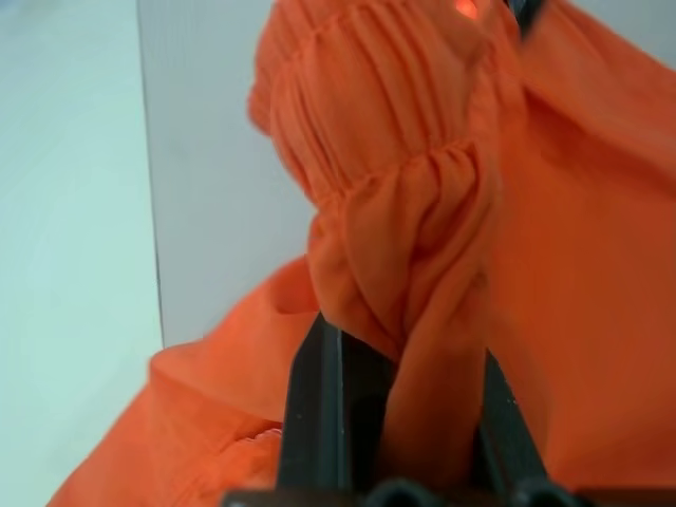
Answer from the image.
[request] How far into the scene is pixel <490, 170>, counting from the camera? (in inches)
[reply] Roughly 2.4 inches.
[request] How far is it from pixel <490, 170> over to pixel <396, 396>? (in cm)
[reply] That's roughly 3.6 centimeters.
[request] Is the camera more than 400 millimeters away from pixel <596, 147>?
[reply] no
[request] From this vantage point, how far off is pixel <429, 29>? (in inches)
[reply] 2.5 inches or so.
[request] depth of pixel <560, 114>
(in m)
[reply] About 0.190 meters from the camera.
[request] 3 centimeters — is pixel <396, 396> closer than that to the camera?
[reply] no
